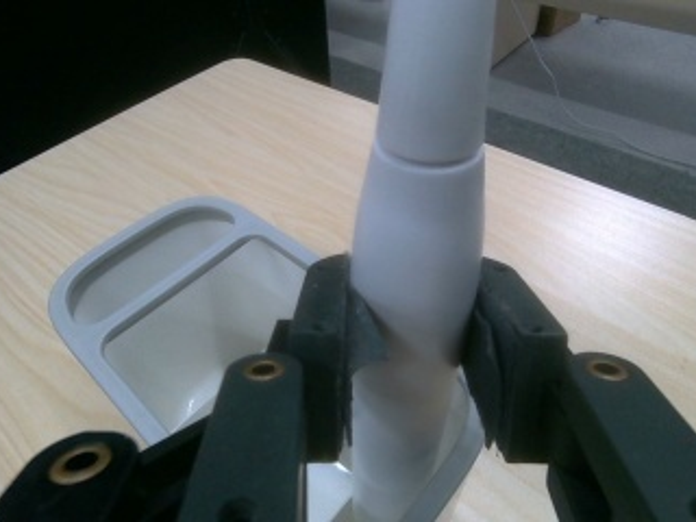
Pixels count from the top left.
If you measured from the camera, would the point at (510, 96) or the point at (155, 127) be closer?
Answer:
The point at (155, 127)
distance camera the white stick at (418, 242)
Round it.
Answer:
8 centimetres
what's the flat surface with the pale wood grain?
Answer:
a table top
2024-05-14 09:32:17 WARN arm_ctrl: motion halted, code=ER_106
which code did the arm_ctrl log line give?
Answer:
ER_106
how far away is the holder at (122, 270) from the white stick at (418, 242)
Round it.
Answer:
14 centimetres
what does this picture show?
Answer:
A black gripper holds a pale cylindrical object over a light wooden table with an open plastic container on it.
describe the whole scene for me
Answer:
A black two-fingered gripper is holding a smooth white cylindrical object upright. Behind and below it, a grey and white plastic container with a divided rim sits on a light wood-grain table. The background has a dark area on the left and grey flooring on the right.
